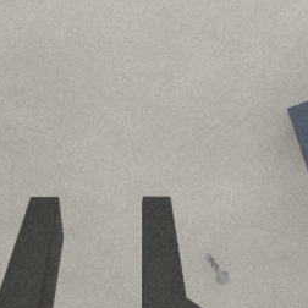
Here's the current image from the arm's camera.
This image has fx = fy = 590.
**Can you tell how far pixel (225, 157) is from the camera?
A) 11.5 centimetres
B) 26.3 centimetres
C) 17.4 centimetres**
B

**am i right that the bolt @ (221, 275) is further from camera than pixel (45, 158)
A) Yes
B) No**
A

**From where this photo was taken, how far away is pixel (221, 82)?
A) 51.1 centimetres
B) 23.9 centimetres**
B

**Is the camera more than 20 centimetres away from pixel (103, 194)?
A) Yes
B) No**
A

**Give the depth of pixel (54, 38) relative to the camera.
A) 22.4 centimetres
B) 62.4 centimetres
C) 44.4 centimetres
D) 31.5 centimetres**
A

**Depth estimate for pixel (117, 60), please.
A) 99.8 centimetres
B) 48.0 centimetres
C) 11.1 centimetres
D) 23.1 centimetres**
D

**depth of pixel (293, 66)
A) 23.6 centimetres
B) 47.7 centimetres
C) 33.6 centimetres**
A

**Now find how far the bolt @ (221, 275) is from pixel (225, 157).
A) 4.1 centimetres
B) 7.4 centimetres
C) 1.3 centimetres
D) 2.3 centimetres**
B

